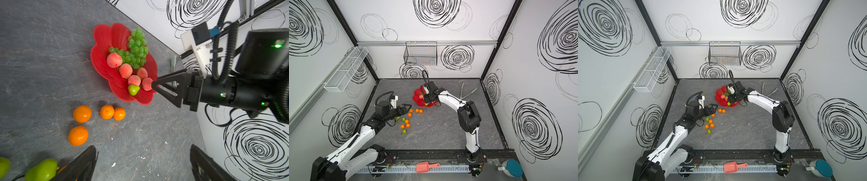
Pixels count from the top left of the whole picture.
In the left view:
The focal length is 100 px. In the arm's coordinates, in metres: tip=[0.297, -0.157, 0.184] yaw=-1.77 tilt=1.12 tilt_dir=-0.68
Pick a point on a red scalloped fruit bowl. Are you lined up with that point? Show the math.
Red scalloped fruit bowl: at (108, 36)
Spot straight below the gripper: (84, 146)
Gap right in the picture ≈ -0.010 m (measured parallel to the ground, though from here the point appears right of the landing spot)
Gap up in the picture ≈ 0.274 m
Picture right, in the arm's axes = (cos(yaw), sin(yaw)) = (cos(-1.77), sin(-1.77)) = (-0.198, -0.980)
Picture up, in the arm's axes = (-sin(yaw), cos(yaw)) = (0.980, -0.198)
Move = gap right × picture right + gap up × picture up = -0.010 × (-0.198, -0.980) + 0.274 × (0.980, -0.198) = (0.271, -0.044) m
New position = tip + move = (0.297, -0.157) + (0.271, -0.044) = (0.568, -0.201) m
Length of the move = √(0.271² + (-0.044)²) = 0.275 m
Lined up (within 0.02 m)? 0.275 ≥ 0.02, so no
